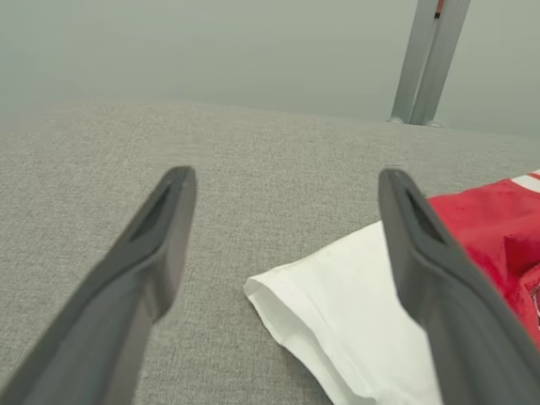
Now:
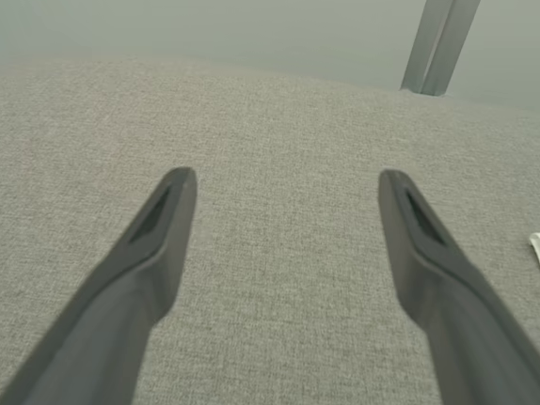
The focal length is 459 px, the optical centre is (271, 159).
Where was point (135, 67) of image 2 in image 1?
[146, 112]
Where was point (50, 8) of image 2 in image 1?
[55, 56]
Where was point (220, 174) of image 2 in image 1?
[234, 209]
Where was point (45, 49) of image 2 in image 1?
[51, 94]
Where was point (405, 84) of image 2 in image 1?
[394, 114]
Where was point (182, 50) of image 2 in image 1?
[182, 90]
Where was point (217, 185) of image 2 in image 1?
[232, 219]
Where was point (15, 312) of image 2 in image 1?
hidden
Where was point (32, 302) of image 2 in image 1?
hidden
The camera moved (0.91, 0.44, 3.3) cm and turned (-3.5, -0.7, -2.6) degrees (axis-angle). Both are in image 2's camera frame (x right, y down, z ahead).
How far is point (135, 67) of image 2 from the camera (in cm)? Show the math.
Match in image 1: (146, 112)
Lens distortion: small
Corrected for the turn = (146, 112) rotated by (3.5, 0.7, 2.6) degrees = (154, 78)
Disparity in x = 154 - 135 = 19 px
Pixels from centre = 154 - 271 = -117 px
Depth = (focal length · move right - pixels from centre · move ahead) / disparity = (459 · 0.91 - (-117) · 3.3) / 19 = (417.69 - (-386.1)) / 19 = 803.79 / 19 = 42.3 cm
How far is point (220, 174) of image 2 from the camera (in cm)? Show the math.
Match in image 1: (234, 209)
Lens distortion: small
Corrected for the turn = (234, 209) rotated by (3.5, 0.7, 2.6) degrees = (238, 179)
Disparity in x = 238 - 220 = 18 px
Pixels from centre = 238 - 271 = -33 px
Depth = (focal length · move right - pixels from centre · move ahead) / disparity = (459 · 0.91 - (-33) · 3.3) / 18 = (417.69 - (-108.9)) / 18 = 526.59 / 18 = 29.3 cm
